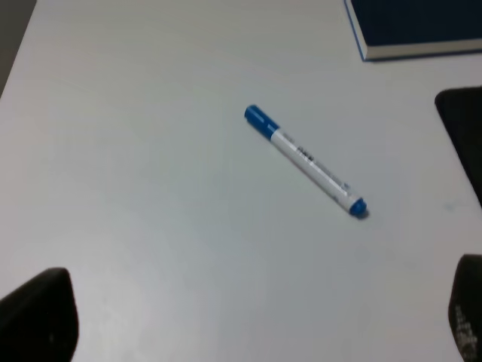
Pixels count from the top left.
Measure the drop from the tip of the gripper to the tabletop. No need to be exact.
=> 21 cm
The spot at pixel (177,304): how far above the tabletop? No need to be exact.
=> 0 cm
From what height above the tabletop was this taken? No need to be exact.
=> 33 cm
